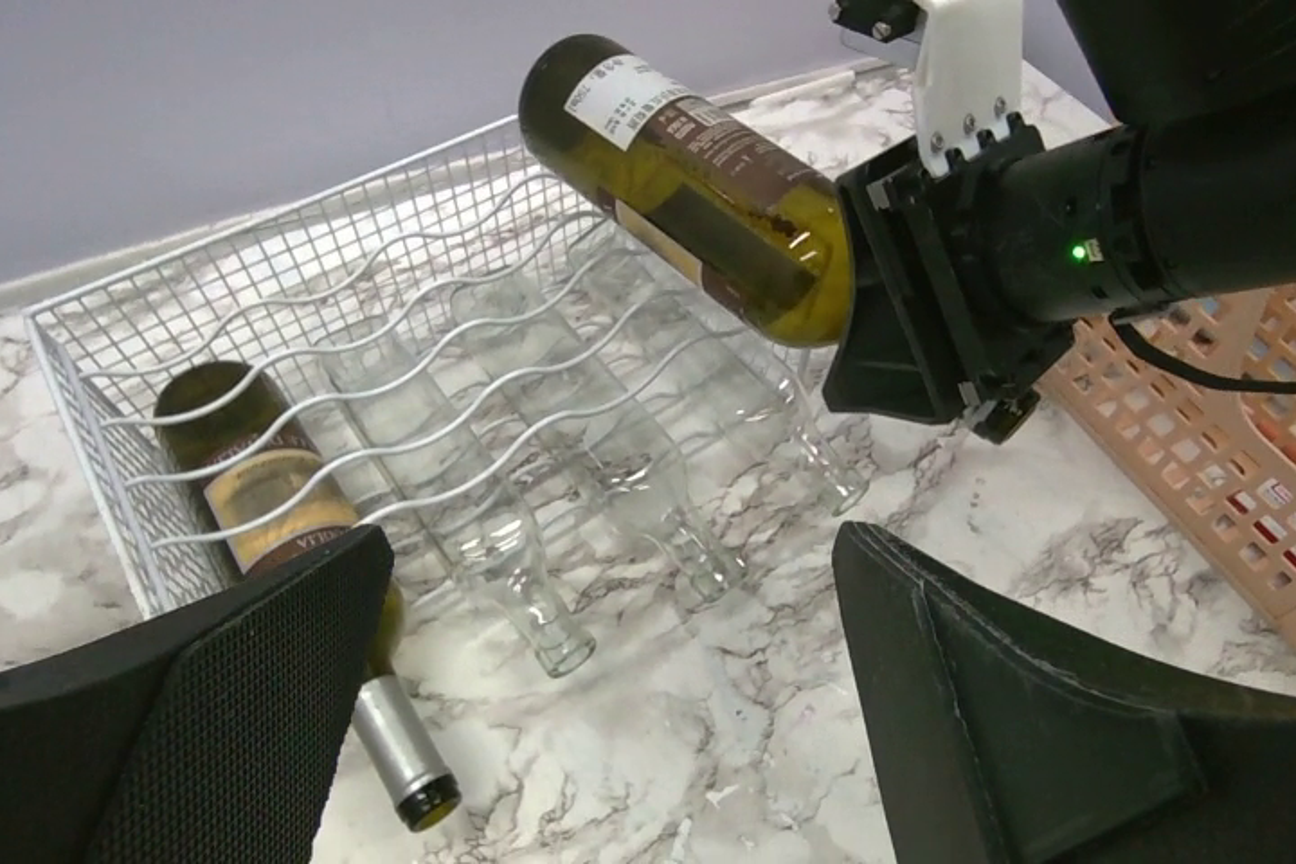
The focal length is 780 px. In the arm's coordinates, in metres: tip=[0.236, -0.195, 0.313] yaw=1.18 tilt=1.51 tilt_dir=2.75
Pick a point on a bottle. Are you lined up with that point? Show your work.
Bottle: at (722, 202)
Going straight down, the gripper lands at: (616, 834)
Gap right in the picture: about 0.046 m
Gap up in the picture: about 0.225 m
Picture right, in the arm's axes = (cos(yaw), sin(yaw)) = (cos(1.18), sin(1.18)) = (0.381, 0.925)
Picture up, in the arm's axes = (-sin(yaw), cos(yaw)) = (-0.925, 0.381)
Move = gap right * picture right + gap up * picture up = 0.046 * (0.381, 0.925) + 0.225 * (-0.925, 0.381) = (-0.191, 0.128) m
Target = tip + move = (0.236, -0.195) + (-0.191, 0.128) = (0.045, -0.067) m
Distance to move = sqrt((-0.191)^2 + 0.128^2) = 0.230 m
Lined up (within 0.02 m)? 0.230 >= 0.02, so no
